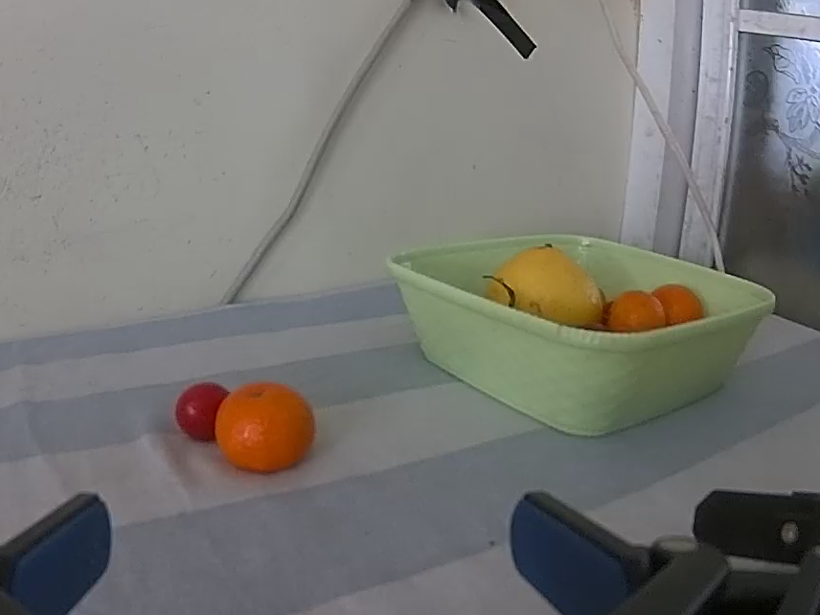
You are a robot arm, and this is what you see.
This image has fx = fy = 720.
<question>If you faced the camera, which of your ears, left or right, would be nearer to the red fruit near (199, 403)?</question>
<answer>right</answer>
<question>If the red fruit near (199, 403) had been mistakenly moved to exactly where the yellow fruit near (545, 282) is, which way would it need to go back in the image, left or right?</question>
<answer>left</answer>
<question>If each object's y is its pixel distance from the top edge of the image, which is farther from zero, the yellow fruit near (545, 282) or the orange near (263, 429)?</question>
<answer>the orange</answer>
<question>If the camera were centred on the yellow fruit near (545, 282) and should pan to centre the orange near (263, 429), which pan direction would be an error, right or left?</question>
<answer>right</answer>
